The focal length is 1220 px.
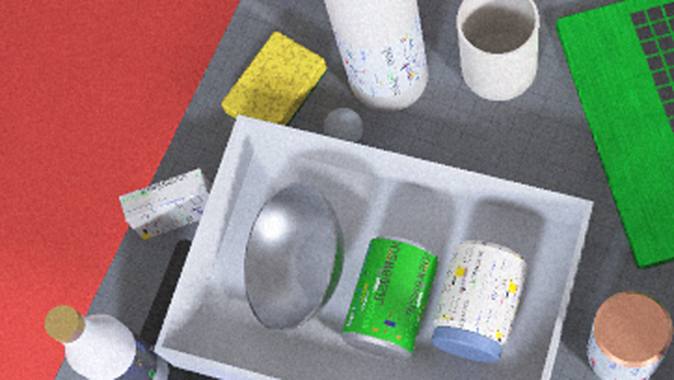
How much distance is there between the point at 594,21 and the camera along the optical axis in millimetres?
1338

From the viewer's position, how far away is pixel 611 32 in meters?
1.330

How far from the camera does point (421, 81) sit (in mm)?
1327

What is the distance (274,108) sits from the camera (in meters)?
1.336

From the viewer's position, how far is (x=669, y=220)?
1.250 m
